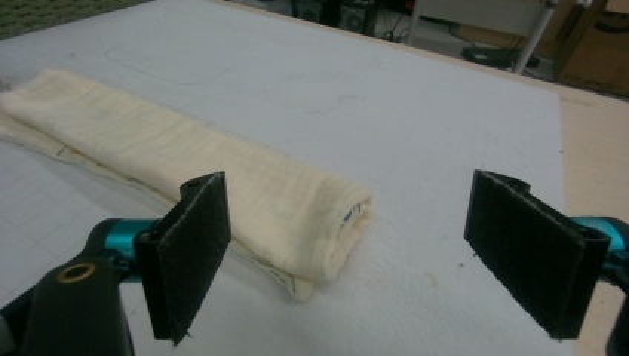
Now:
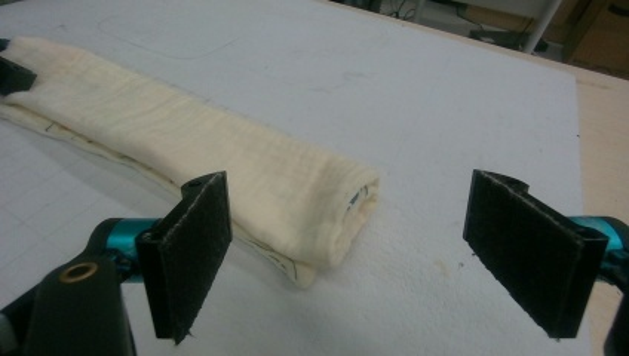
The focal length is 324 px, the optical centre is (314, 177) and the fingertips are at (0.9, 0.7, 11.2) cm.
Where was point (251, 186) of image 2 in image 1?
[252, 206]
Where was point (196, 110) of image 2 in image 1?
[200, 134]
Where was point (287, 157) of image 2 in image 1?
[285, 178]
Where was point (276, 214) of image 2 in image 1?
[276, 232]
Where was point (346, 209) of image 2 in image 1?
[340, 226]
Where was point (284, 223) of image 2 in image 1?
[283, 240]
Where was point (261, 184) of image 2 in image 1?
[262, 204]
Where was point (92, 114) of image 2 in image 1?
[105, 140]
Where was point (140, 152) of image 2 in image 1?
[148, 175]
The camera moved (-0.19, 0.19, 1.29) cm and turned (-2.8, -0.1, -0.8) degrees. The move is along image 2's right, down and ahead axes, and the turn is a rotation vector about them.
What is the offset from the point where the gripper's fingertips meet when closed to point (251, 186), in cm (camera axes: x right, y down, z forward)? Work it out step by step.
Same point in image 1: (252, 206)
Lens distortion: small
Without the rotation = (252, 206) rotated by (2.8, 0.1, 0.8) degrees = (252, 189)
Shift in y = 189 - 186 = 3 px, too small to triangulate
Depth ≈ 17.9 cm
Right of the camera = (x - centre x) * depth / focal length = (251 - 314) * 17.9 / 324 = -3.5 cm
Down from the camera = (y - centre y) * depth / focal length = (186 - 177) * 17.9 / 324 = 0.5 cm
From the fingertips = (right, down, depth) - fingertips = (-3.5, 0.5, 17.9) - (0.9, 0.7, 11.2) = (-4.4, -0.2, 6.7) cm
Would the fingertips close on that exact spot? no
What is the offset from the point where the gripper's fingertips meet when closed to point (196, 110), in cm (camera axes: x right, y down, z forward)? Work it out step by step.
Same point in image 1: (200, 134)
Lens distortion: small
Without the rotation = (200, 134) rotated by (2.8, 0.1, 0.8) degrees = (200, 116)
Shift in y = 116 - 110 = 6 px, too small to triangulate
Depth ≈ 21.8 cm
Right of the camera = (x - centre x) * depth / focal length = (196 - 314) * 21.8 / 324 = -7.9 cm
Down from the camera = (y - centre y) * depth / focal length = (110 - 177) * 21.8 / 324 = -4.5 cm
From the fingertips = (right, down, depth) - fingertips = (-7.9, -4.5, 21.8) - (0.9, 0.7, 11.2) = (-8.8, -5.2, 10.6) cm
Would the fingertips close on that exact spot? no
